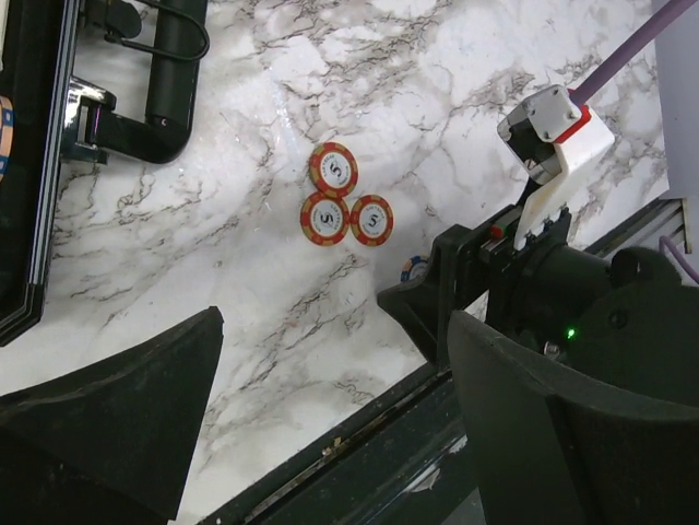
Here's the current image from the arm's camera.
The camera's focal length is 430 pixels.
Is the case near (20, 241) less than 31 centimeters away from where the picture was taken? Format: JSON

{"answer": true}

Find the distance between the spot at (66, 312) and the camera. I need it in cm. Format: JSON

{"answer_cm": 23}

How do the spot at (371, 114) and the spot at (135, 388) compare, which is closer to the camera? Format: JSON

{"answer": "spot at (135, 388)"}

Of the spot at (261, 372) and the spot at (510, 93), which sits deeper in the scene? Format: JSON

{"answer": "spot at (510, 93)"}

